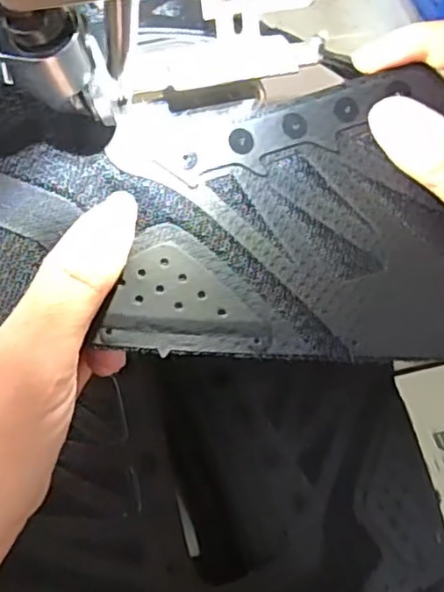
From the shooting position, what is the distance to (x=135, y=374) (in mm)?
262

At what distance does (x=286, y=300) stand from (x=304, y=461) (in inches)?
4.19

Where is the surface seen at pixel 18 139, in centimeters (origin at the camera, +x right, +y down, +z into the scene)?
(-6.2, -4.8, 18.4)

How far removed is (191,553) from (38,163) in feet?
0.531

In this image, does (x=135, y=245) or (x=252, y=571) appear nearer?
(x=135, y=245)

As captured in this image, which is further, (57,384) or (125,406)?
(125,406)

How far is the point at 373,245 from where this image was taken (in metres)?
0.206

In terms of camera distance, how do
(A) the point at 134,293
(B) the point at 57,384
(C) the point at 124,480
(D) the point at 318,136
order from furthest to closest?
(C) the point at 124,480
(D) the point at 318,136
(A) the point at 134,293
(B) the point at 57,384

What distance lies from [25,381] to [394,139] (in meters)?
0.136

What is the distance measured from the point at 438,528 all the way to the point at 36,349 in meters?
0.197

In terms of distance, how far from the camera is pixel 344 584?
0.265m

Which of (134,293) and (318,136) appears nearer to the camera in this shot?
(134,293)

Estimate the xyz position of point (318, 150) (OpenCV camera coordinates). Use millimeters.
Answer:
(31, -48, 205)

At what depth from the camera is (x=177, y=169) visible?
19.1cm

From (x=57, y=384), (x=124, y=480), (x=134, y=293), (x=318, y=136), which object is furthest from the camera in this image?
(x=124, y=480)

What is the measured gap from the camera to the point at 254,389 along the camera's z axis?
276 millimetres

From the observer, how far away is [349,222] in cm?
20.5

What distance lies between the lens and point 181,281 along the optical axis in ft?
0.610

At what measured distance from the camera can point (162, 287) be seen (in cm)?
18.5

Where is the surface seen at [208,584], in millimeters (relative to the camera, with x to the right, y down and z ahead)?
(-6, 109, 252)

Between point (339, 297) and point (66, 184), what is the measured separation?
0.300ft

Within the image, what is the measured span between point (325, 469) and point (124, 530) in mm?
86

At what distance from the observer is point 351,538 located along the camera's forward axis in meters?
0.270
